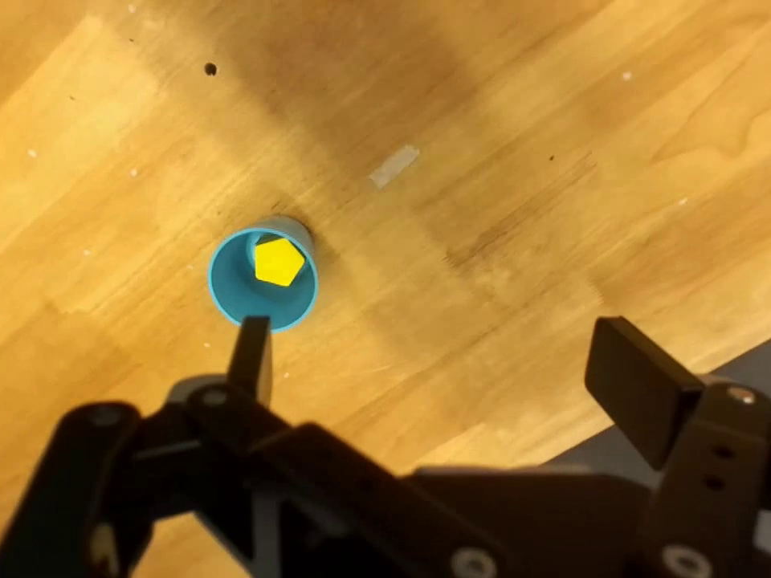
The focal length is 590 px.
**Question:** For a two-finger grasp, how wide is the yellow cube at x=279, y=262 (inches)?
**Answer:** 1.6 in, roughly.

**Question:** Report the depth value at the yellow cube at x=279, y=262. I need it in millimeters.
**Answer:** The camera is 460 mm from the yellow cube at x=279, y=262.

